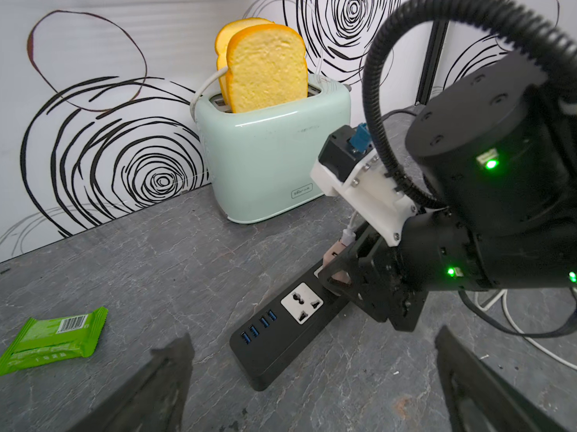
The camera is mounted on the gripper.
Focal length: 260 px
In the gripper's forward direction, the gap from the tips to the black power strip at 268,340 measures 105 millimetres.
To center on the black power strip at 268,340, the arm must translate left.
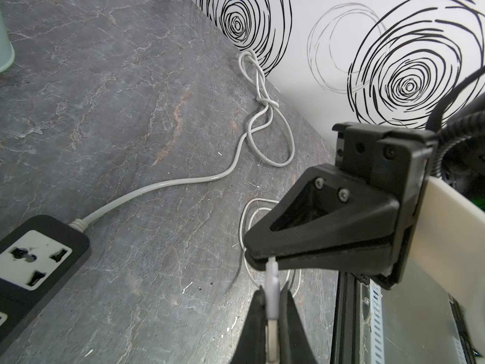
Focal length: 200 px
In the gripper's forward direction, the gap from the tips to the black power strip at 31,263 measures 55 millimetres.
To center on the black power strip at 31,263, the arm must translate left.
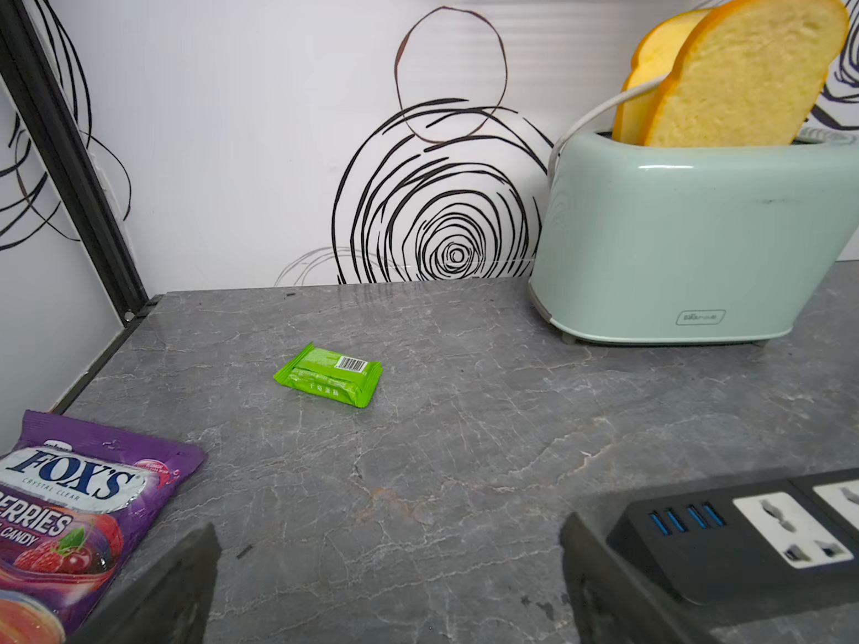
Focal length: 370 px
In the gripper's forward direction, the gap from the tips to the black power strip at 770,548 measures 55 millimetres.
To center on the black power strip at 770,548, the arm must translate right.
